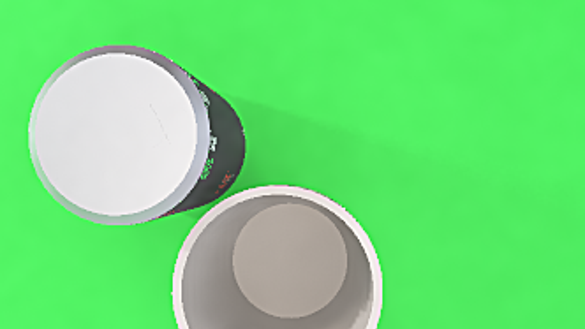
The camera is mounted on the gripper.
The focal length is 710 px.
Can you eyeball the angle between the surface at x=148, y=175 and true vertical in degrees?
about 90 deg

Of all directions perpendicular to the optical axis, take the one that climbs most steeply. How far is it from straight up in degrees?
about 87 deg

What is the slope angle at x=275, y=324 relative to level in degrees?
about 78 deg

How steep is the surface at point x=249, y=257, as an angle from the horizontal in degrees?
about 0 deg

